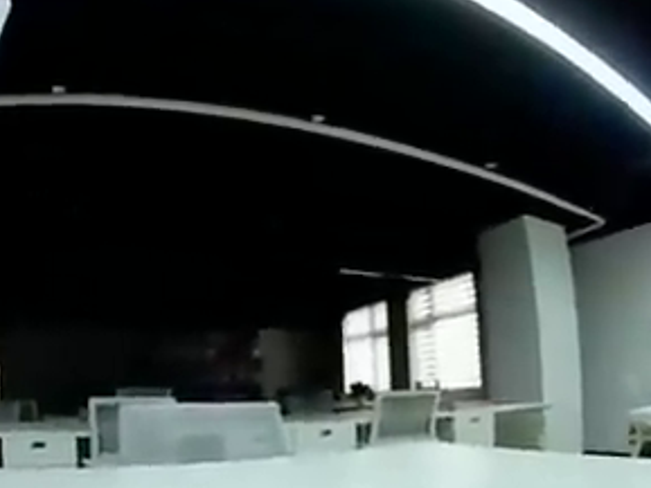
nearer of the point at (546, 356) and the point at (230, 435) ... point at (230, 435)
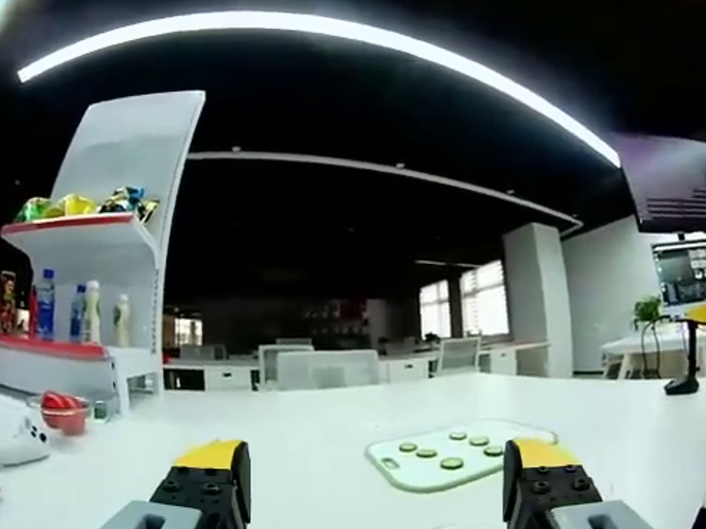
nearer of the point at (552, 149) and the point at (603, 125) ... point at (603, 125)
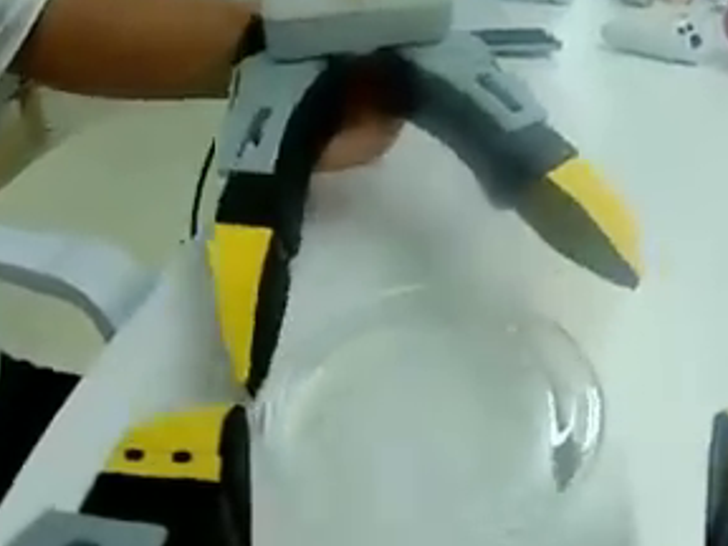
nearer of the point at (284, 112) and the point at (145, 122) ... point at (284, 112)
